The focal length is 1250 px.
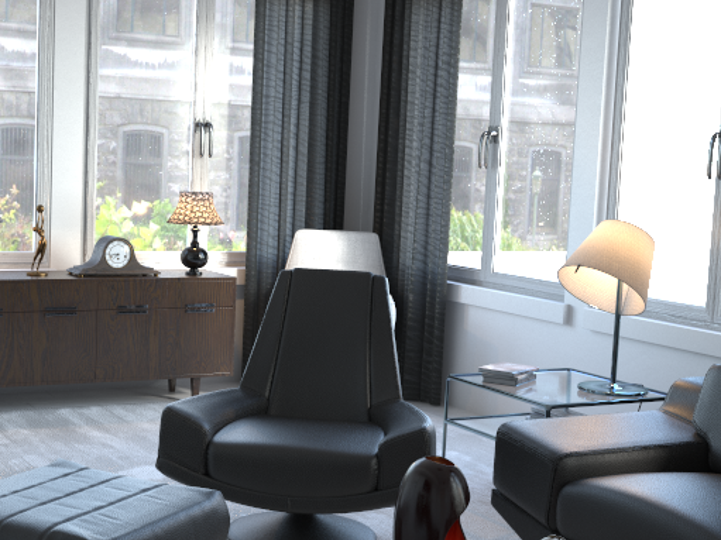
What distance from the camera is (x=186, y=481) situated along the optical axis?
12.0ft

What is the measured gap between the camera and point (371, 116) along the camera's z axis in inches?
269

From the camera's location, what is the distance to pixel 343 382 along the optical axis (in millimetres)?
4151

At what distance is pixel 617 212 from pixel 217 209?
7.00 feet

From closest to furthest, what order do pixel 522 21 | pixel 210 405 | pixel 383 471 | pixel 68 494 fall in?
1. pixel 68 494
2. pixel 383 471
3. pixel 210 405
4. pixel 522 21

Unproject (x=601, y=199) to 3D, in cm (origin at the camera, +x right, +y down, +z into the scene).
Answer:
(101, -29, 536)

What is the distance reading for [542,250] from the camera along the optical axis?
573 centimetres

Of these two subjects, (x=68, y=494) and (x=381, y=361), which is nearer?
(x=68, y=494)

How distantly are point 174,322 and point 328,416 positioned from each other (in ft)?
6.10

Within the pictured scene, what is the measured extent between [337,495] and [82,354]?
2332 mm

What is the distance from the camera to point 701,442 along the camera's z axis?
12.6 ft

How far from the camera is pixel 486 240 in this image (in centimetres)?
604

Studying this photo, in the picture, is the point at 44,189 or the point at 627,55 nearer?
the point at 627,55

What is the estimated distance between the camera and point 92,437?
16.8ft

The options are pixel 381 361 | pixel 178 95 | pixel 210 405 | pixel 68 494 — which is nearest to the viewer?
pixel 68 494

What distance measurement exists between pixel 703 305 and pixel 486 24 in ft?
6.20

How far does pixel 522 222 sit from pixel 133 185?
6.29ft

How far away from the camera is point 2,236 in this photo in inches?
231

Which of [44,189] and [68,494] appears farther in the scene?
[44,189]

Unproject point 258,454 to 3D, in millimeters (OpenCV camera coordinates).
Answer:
(-296, 539, 3624)

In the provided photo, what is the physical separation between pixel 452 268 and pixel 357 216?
796 mm

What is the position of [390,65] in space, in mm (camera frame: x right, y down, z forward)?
(148, -1053, 6500)

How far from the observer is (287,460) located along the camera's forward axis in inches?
142
